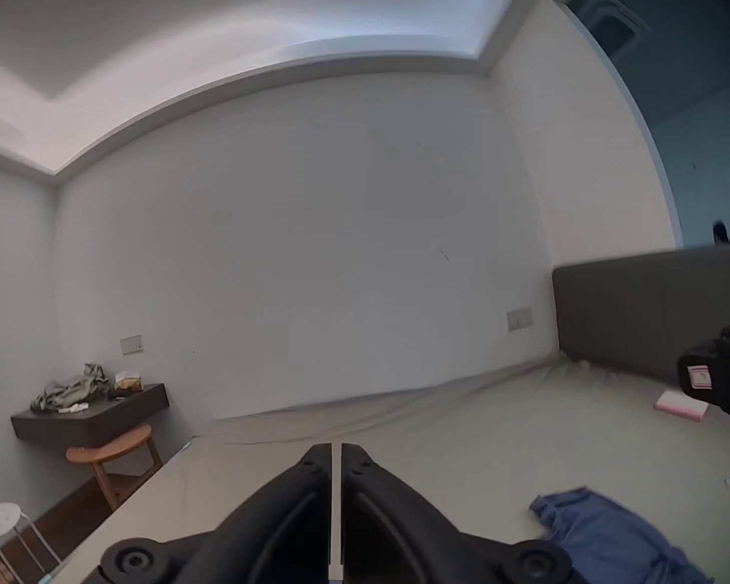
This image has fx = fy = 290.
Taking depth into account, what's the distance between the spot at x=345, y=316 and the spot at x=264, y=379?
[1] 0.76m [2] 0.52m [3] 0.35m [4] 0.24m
[2] 0.52m
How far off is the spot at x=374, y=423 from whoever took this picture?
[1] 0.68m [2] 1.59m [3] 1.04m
[3] 1.04m
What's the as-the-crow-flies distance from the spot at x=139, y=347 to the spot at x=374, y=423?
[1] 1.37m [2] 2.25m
[1] 1.37m
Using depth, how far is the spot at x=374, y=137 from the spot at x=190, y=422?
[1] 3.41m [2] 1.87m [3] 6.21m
[2] 1.87m
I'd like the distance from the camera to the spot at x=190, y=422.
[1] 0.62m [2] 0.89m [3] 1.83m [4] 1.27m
[4] 1.27m
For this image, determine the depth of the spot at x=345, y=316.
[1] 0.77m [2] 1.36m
[2] 1.36m
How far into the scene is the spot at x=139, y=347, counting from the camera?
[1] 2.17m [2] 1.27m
[2] 1.27m
